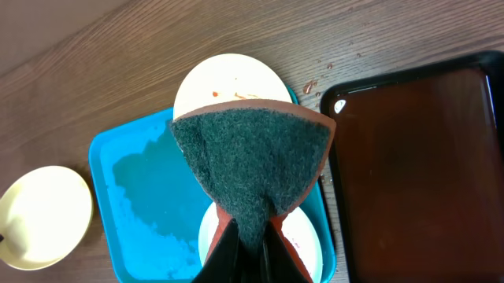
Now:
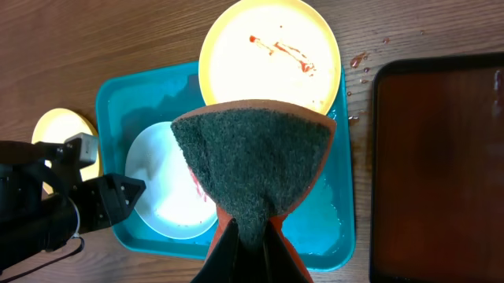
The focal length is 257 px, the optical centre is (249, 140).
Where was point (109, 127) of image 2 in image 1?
[103, 176]
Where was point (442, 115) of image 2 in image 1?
[391, 125]
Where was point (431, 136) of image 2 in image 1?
[385, 146]
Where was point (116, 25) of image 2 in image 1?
[100, 85]
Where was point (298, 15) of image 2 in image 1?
[248, 57]
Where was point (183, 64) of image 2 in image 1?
[161, 111]
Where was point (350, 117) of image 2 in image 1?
hidden
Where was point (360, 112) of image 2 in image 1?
hidden
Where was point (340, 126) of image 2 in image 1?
hidden
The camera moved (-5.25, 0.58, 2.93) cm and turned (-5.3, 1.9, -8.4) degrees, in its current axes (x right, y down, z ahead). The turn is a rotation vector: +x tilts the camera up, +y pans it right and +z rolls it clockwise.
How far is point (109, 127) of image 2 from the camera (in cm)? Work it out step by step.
Match in image 1: (103, 176)
Lens distortion: small
Corrected for the turn = (103, 176) rotated by (5.3, -1.9, 8.4) degrees = (90, 130)
Shift in x = 90 - 109 = -19 px
Pixels from centre = 90 - 249 = -159 px
Depth = (focal length × move right - pixels from centre × move ahead) / shift = (257 × (-5.25) - (-159) × 2.93) / (-19) = (-1349.25 - (-465.87)) / (-19) = -883.38 / (-19) = 46.5 cm
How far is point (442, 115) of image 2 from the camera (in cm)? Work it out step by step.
Match in image 1: (391, 125)
Lens distortion: small
Corrected for the turn = (391, 125) rotated by (5.3, -1.9, 8.4) degrees = (383, 122)
Shift in x = 383 - 442 = -59 px
Pixels from centre = 383 - 249 = 134 px
Depth = (focal length × move right - pixels from centre × move ahead) / shift = (257 × (-5.25) - 134 × 2.93) / (-59) = (-1349.25 - 392.62) / (-59) = -1741.87 / (-59) = 29.5 cm
